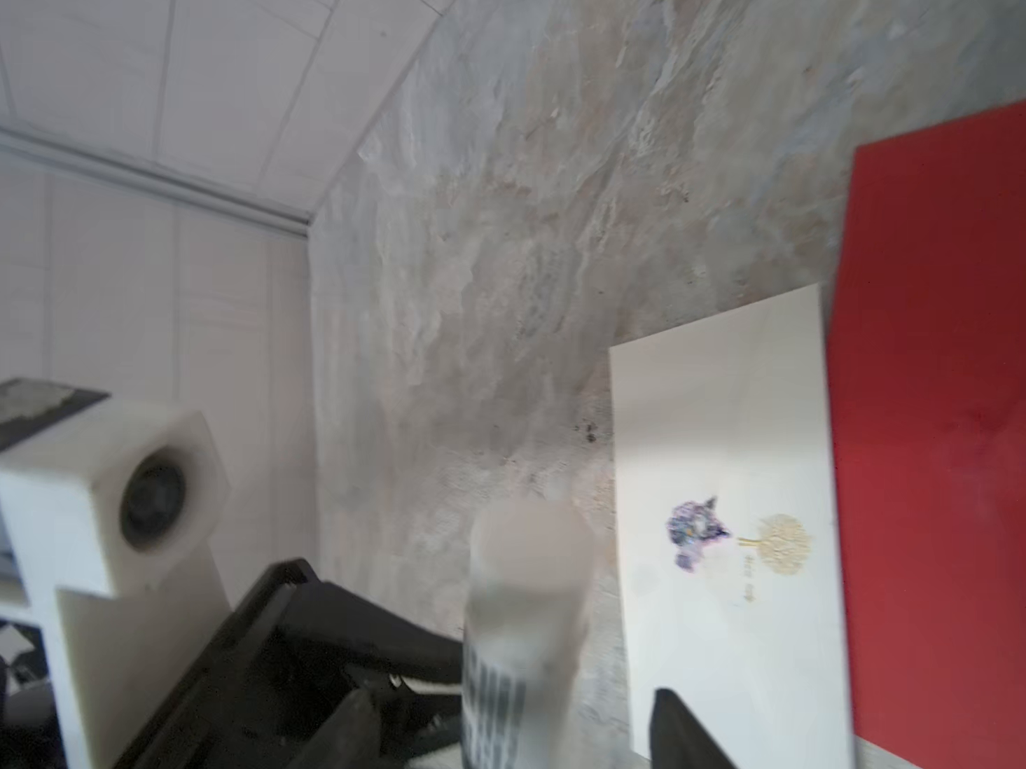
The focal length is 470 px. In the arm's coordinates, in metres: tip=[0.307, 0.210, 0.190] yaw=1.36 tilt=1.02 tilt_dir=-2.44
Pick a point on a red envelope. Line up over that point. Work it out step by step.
Red envelope: at (1013, 330)
Spot straight below the gripper: (496, 718)
Offset right in the image ≈ 0.064 m
Offset up in the image ≈ 0.091 m
Image right, in the arm's axes = (cos(yaw), sin(yaw)) = (cos(1.36), sin(1.36)) = (0.209, 0.978)
Image up, in the arm's axes = (-sin(yaw), cos(yaw)) = (-0.978, 0.209)
Move = offset right × image right + offset up × image up = 0.064 × (0.209, 0.978) + 0.091 × (-0.978, 0.209) = (-0.076, 0.082) m
Target = tip + move = (0.307, 0.210) + (-0.076, 0.082) = (0.231, 0.292) m
Distance to move = √((-0.076)² + 0.082²) = 0.112 m
Lined up before moving (within 0.02 m)? 0.112 ≥ 0.02, so no
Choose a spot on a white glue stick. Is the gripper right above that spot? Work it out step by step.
White glue stick: at (514, 604)
Spot straight below the gripper: (496, 718)
Offset right in the image ≈ 0.015 m
Offset up in the image ≈ 0.024 m
Image right, in the arm's axes = (cos(yaw), sin(yaw)) = (cos(1.36), sin(1.36)) = (0.209, 0.978)
Image up, in the arm's axes = (-sin(yaw), cos(yaw)) = (-0.978, 0.209)
Move = offset right × image right + offset up × image up = 0.015 × (0.209, 0.978) + 0.024 × (-0.978, 0.209) = (-0.020, 0.020) m
Target = tip + move = (0.307, 0.210) + (-0.020, 0.020) = (0.287, 0.230) m
Distance to move = √((-0.020)² + 0.020²) = 0.028 m
Lined up (within 0.02 m)? 0.028 ≥ 0.02, so no
